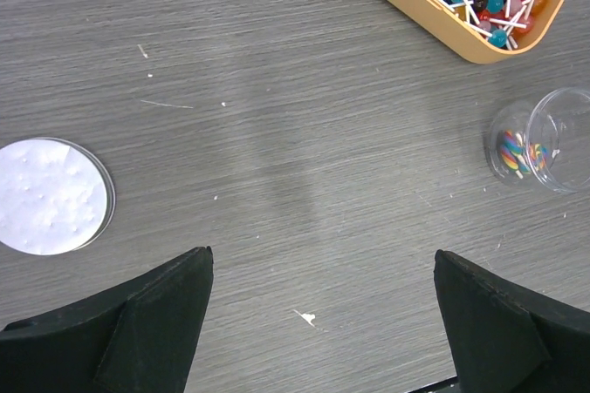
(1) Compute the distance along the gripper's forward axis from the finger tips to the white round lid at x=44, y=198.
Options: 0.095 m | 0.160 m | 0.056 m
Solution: 0.095 m
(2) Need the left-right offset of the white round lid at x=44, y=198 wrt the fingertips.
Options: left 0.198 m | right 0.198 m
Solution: left 0.198 m
